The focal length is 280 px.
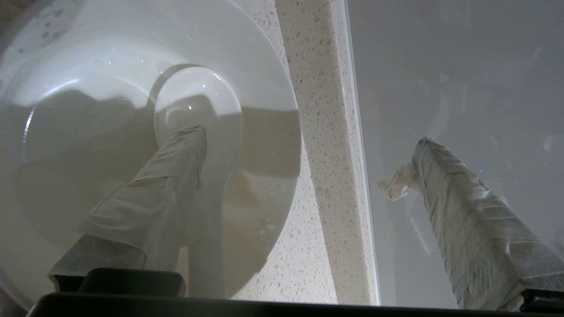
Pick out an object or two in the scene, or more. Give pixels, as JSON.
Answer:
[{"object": "wall panel", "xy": [440, 66]}]

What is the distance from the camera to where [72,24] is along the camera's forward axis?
108 mm

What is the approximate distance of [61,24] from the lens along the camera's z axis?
104mm

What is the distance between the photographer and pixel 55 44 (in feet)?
0.346

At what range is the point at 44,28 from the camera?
10.0cm

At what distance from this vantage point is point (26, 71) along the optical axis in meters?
0.101

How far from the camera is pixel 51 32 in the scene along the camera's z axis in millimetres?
102

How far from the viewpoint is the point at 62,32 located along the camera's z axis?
4.16 inches

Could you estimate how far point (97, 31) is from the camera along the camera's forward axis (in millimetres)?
115
